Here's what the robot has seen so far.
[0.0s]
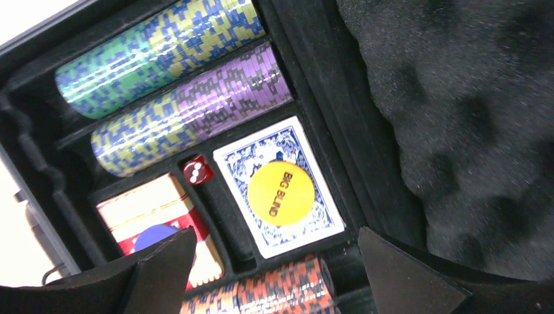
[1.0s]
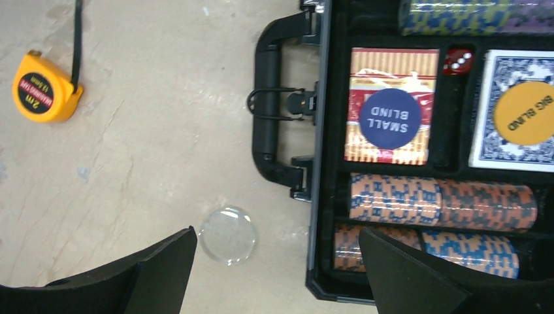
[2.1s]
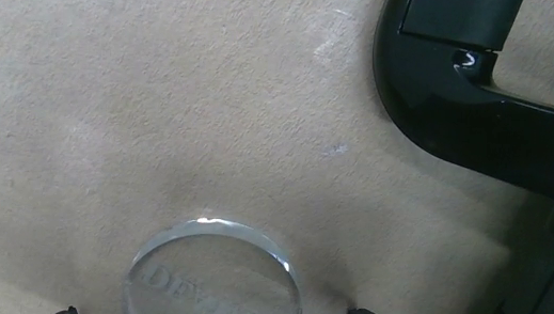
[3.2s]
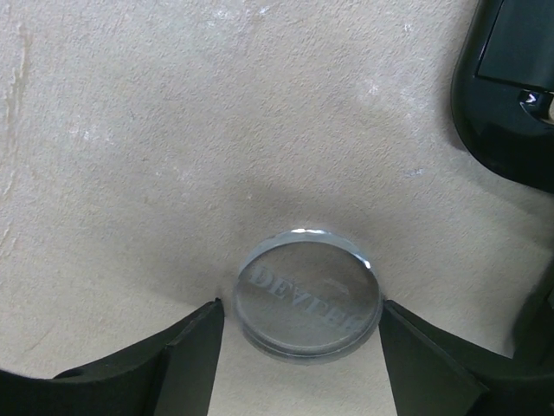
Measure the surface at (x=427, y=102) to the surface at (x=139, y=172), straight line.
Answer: Around 10.1 cm
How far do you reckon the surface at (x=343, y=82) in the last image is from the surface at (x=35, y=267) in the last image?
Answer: Around 13.8 cm
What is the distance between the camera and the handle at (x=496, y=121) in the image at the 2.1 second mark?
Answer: Around 10.6 cm
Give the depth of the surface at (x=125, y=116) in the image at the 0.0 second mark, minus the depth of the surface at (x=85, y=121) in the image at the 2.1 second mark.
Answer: 5.9 cm
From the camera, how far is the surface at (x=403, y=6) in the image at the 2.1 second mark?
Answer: Around 11.1 cm
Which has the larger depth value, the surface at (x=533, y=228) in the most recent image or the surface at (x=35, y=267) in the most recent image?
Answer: The surface at (x=35, y=267) in the most recent image
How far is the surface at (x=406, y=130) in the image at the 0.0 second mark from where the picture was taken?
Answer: Around 15.2 cm
